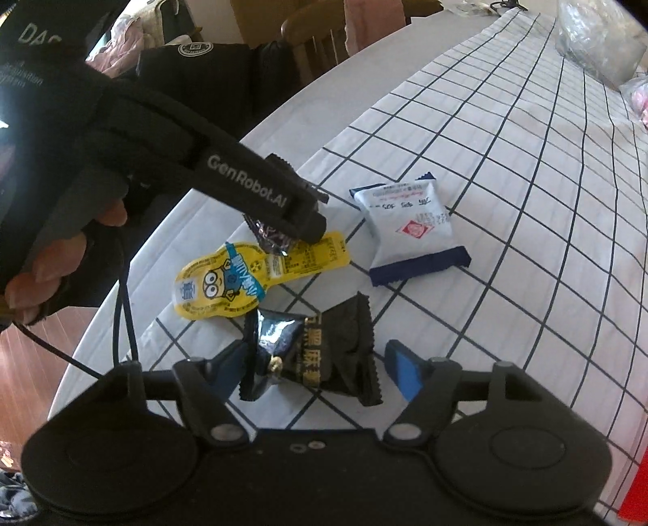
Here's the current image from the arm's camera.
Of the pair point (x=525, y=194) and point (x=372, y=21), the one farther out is point (x=372, y=21).
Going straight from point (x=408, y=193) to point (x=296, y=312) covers 10.7 centimetres.
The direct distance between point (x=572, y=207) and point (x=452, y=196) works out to 11.7 centimetres.
